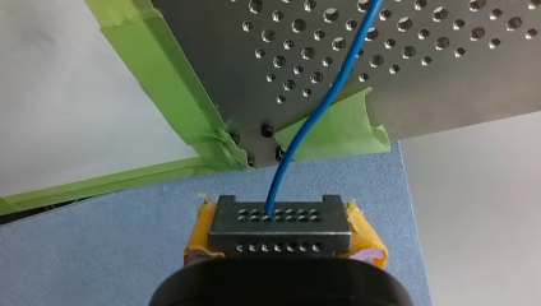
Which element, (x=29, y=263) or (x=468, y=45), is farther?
(x=29, y=263)

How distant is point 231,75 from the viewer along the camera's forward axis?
10.70 inches

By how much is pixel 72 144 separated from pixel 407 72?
0.285 meters

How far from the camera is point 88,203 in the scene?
1.325ft

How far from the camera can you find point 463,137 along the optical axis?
0.374 meters

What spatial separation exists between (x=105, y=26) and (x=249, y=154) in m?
0.147

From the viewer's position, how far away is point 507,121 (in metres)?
0.353

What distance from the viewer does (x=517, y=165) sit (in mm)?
400

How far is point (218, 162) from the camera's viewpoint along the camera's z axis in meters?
0.350

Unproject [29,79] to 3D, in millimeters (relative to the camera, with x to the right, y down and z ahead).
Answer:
(-180, -63, 287)

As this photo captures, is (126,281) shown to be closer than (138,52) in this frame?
No

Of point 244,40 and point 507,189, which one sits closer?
point 244,40

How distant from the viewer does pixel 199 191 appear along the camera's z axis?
1.284 ft

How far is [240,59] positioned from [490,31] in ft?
0.515

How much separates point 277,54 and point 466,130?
0.216 meters

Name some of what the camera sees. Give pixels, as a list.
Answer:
- block [278, 225]

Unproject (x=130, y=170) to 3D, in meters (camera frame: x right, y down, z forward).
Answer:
(-0.135, 0.006, 0.366)

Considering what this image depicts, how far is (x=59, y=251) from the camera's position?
17.39 inches
